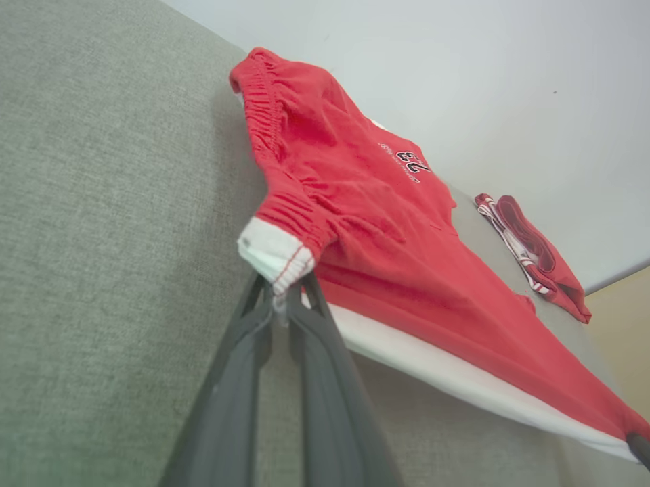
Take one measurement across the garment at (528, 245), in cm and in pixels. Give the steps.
Actual size ≈ 20.6 cm
Endpoints: (498, 203), (581, 321)
Size in pixels = √((581 − 498)² + (321 − 203)²) = 144 px
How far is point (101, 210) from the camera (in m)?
0.140
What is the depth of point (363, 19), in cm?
48.8
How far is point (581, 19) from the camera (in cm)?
50.1
